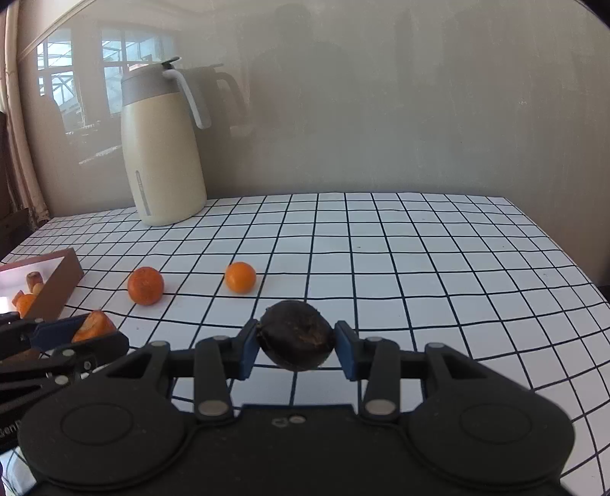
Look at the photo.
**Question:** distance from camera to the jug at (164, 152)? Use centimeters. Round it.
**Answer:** roughly 38 centimeters

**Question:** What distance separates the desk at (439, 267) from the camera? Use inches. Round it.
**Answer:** roughly 11 inches

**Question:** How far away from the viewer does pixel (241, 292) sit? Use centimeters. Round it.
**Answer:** roughly 28 centimeters

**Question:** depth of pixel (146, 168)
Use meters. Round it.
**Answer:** roughly 0.38 meters

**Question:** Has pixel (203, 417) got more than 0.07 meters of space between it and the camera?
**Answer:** no

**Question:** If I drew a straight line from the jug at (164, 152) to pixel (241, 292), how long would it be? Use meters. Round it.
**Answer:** roughly 0.26 meters

